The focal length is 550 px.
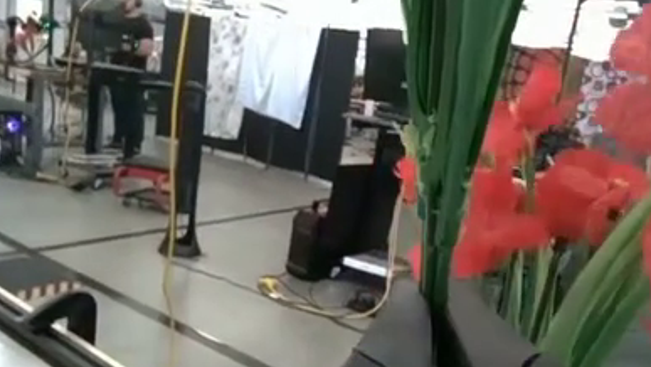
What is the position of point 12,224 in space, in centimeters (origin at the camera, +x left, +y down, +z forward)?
(174.0, 23.7, 319.7)

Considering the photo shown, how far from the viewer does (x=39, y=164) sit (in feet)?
13.90

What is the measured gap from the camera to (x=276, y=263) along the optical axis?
315.1 centimetres

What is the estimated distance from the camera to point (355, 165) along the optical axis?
3.03 meters

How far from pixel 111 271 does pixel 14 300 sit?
231.4cm

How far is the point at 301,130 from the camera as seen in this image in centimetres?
512.0

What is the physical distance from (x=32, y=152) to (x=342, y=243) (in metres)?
2.60

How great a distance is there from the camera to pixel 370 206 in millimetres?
3099

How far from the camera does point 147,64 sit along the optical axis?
3.89 meters

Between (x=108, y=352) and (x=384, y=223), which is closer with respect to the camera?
(x=108, y=352)

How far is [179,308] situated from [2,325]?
1.98 m

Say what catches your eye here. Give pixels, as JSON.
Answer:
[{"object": "green stems", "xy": [456, 44]}]

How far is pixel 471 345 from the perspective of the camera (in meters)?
0.07

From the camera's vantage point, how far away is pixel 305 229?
2995mm

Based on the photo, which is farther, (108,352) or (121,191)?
(121,191)

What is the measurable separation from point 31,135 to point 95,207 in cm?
96.0

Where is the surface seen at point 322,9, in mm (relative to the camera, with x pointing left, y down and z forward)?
(12, -1447, 4631)

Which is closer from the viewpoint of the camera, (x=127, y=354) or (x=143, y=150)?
(x=127, y=354)
